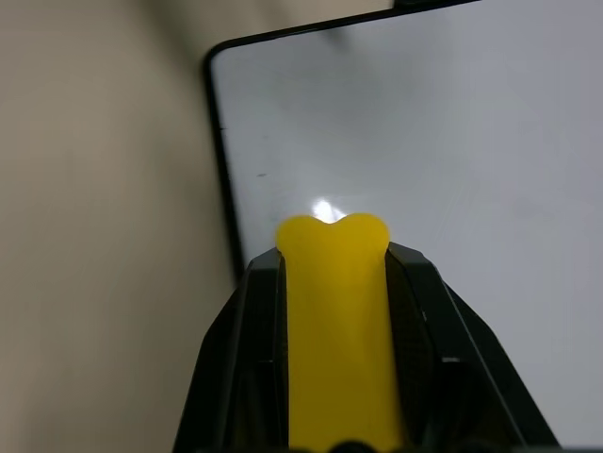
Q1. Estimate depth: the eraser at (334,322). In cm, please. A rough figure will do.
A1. Approximately 8 cm

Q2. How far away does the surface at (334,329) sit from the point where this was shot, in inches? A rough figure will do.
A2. Approximately 3 in

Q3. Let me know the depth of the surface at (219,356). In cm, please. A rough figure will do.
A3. Approximately 6 cm

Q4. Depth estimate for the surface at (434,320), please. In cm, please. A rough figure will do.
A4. Approximately 7 cm

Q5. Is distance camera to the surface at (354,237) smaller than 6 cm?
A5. No

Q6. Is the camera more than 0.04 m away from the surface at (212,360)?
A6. Yes

